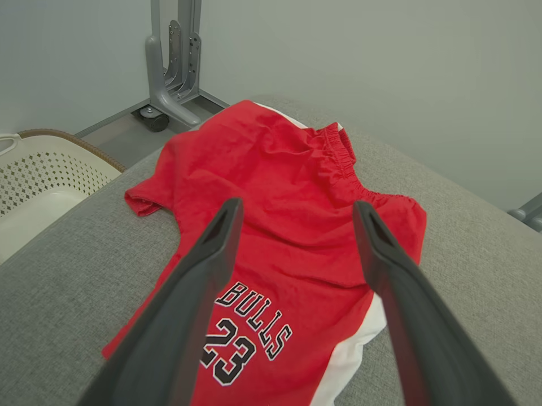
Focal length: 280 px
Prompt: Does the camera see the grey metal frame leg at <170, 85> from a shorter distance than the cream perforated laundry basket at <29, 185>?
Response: no

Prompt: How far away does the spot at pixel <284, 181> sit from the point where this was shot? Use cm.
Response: ~27.1 cm

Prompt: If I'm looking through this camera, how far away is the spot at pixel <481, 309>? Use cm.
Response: ~23.2 cm

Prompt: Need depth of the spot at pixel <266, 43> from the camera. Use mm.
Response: ~557 mm

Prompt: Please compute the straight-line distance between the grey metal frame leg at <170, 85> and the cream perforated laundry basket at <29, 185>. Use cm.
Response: ~36.5 cm

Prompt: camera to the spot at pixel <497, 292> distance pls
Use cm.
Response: ~24.8 cm

